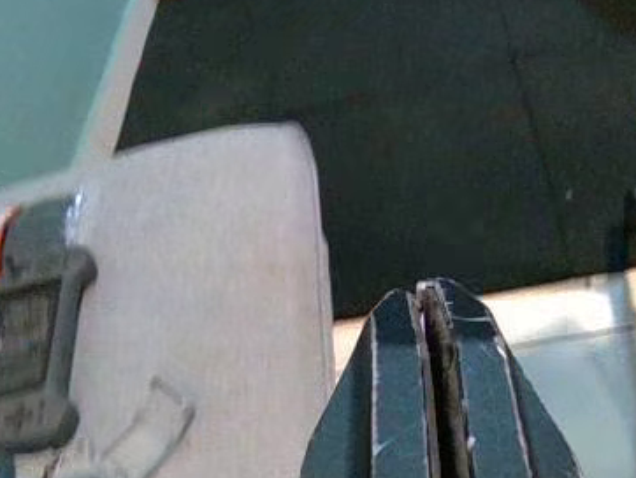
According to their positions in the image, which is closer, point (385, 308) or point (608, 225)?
point (385, 308)

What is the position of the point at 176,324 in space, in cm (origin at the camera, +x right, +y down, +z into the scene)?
(-12.9, 7.8, 67.1)

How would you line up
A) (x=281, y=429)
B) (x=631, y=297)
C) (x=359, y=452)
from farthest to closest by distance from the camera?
(x=631, y=297), (x=281, y=429), (x=359, y=452)

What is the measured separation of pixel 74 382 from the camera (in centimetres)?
66.1

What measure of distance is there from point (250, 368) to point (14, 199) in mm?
406

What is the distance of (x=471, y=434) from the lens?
75mm

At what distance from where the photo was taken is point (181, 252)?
2.376 ft

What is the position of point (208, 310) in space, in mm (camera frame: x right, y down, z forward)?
(-100, 65, 672)

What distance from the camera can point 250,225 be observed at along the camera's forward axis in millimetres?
722

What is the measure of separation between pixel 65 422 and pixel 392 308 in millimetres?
586

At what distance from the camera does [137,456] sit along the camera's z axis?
0.596 m

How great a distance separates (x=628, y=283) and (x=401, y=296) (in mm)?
904

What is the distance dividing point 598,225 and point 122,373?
0.660 meters

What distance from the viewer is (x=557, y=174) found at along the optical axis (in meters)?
1.044

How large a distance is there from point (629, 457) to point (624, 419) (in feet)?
0.151

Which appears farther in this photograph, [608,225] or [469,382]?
[608,225]

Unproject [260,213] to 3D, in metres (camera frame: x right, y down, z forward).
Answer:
(-0.057, -0.026, 0.729)

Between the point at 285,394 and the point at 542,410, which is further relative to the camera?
the point at 285,394

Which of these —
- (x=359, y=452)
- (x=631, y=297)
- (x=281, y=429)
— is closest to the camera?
(x=359, y=452)

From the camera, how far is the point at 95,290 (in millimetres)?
724

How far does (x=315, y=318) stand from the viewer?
2.188ft

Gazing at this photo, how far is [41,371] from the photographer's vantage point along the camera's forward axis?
2.121 ft
